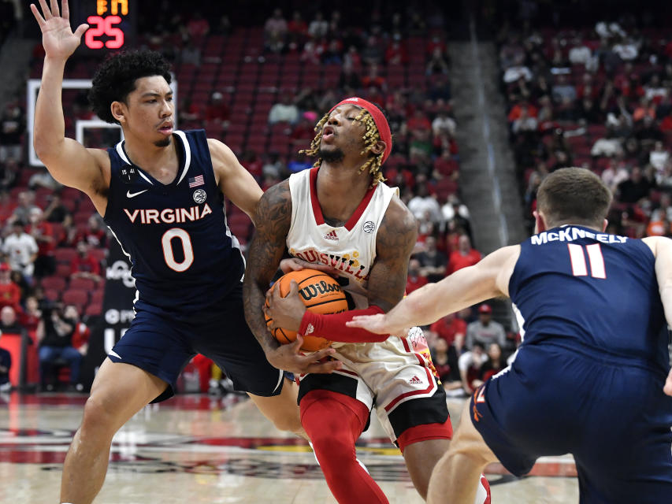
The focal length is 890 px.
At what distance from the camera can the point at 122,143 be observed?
4.21m

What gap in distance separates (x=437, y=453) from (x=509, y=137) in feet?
48.0

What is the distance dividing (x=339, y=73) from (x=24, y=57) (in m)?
7.91

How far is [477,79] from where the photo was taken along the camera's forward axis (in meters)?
20.1

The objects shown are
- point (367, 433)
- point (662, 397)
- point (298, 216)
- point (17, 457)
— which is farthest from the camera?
point (367, 433)

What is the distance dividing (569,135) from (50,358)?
10077 millimetres

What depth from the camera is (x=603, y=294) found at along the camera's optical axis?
287 centimetres

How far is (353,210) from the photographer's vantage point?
13.2 feet

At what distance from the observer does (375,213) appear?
3.97 metres

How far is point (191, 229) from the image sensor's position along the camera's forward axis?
4.11 meters

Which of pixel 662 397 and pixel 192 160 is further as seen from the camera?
pixel 192 160

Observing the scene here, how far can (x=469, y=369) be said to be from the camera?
11.2 metres

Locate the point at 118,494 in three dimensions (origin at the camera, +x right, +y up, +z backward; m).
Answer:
(-1.24, -1.38, -5.12)

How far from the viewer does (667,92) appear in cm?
1766

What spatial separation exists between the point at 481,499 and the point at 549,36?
60.9 ft

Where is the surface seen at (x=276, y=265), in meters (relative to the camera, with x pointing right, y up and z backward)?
(-0.27, -0.06, -4.03)

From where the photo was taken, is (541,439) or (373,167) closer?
(541,439)

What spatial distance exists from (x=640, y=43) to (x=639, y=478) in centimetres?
1846

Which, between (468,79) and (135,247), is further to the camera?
(468,79)

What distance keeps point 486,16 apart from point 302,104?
702cm

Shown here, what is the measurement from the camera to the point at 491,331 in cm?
1160

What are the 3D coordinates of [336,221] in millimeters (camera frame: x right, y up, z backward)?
(4, 136, -4001)

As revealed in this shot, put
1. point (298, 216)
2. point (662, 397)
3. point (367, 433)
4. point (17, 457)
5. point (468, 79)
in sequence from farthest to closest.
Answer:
point (468, 79), point (367, 433), point (17, 457), point (298, 216), point (662, 397)
